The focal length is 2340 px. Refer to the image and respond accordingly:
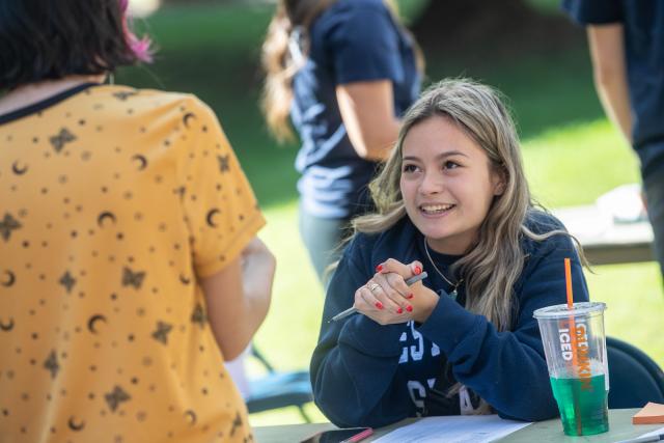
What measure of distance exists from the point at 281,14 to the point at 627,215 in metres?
1.95

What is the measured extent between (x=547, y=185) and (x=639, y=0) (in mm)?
11689

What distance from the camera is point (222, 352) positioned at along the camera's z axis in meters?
3.73

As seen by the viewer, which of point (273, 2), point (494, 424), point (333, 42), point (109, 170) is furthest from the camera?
point (273, 2)

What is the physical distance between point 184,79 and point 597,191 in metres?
16.7

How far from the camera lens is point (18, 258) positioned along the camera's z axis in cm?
346

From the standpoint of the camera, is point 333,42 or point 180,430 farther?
point 333,42

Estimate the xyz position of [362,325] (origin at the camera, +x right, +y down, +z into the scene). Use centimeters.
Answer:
(7, 22, 496)

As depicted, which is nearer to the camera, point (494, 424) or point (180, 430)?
point (180, 430)

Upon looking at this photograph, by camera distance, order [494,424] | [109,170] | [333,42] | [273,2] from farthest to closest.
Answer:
[273,2], [333,42], [494,424], [109,170]

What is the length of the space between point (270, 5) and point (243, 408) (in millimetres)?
41134

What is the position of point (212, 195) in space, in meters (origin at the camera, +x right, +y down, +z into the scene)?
(-0.18, -0.04, 3.51)

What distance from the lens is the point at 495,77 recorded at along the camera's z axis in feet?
94.3

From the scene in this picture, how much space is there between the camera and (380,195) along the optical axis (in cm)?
584

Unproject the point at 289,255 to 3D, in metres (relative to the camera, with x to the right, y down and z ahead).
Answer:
(-0.31, 0.25, 17.12)

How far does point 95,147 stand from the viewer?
3396mm

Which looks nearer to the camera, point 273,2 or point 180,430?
point 180,430

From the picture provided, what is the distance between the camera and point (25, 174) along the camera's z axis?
342 cm

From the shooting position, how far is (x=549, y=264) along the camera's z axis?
5156mm

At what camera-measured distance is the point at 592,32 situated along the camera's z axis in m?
7.12

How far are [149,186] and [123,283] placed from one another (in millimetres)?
153

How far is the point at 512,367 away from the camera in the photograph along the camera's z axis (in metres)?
4.82

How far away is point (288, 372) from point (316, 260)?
1290 mm
